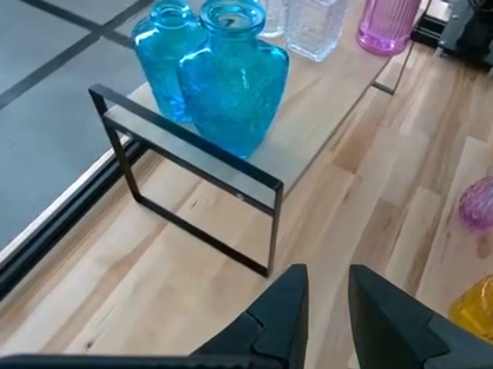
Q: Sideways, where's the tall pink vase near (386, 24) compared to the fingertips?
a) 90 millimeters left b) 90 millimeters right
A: b)
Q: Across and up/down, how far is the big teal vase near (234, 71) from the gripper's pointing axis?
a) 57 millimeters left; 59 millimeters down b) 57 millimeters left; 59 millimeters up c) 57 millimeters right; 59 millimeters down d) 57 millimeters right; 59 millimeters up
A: b)
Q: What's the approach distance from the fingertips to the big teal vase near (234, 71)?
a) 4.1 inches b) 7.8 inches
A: b)
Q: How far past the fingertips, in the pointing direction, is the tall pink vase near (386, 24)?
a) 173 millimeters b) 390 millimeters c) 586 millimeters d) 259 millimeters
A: b)
